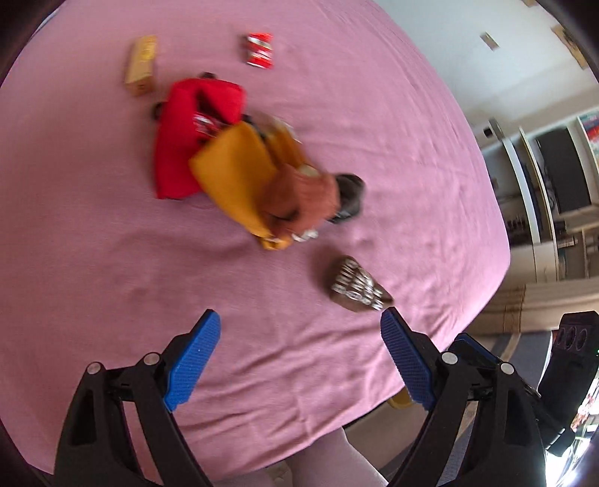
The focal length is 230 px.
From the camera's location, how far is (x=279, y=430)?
207 millimetres

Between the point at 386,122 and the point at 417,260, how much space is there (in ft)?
0.864

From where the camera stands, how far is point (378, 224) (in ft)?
1.036

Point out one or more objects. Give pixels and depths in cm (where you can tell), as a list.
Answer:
- red wrapper (260, 50)
- tan carton (141, 66)
- pink bed sheet (392, 112): 39.0 cm

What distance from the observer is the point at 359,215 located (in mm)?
305

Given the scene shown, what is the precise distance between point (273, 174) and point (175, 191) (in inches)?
3.68

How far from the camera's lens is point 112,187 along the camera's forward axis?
0.186 metres

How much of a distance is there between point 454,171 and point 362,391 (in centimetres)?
52.1

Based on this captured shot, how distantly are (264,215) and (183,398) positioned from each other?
15.6cm

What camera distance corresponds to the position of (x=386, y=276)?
0.307 m

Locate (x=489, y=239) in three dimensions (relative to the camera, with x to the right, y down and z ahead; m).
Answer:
(0.531, -0.026, 0.494)

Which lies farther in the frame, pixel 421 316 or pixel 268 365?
pixel 421 316

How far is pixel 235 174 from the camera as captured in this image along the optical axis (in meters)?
0.181

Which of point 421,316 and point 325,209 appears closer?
point 325,209

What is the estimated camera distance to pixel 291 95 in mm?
295

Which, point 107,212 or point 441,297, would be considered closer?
point 107,212

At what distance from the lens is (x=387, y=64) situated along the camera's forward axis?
0.443 metres

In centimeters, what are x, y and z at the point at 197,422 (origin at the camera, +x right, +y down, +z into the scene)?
(-11.2, 18.8, 17.7)
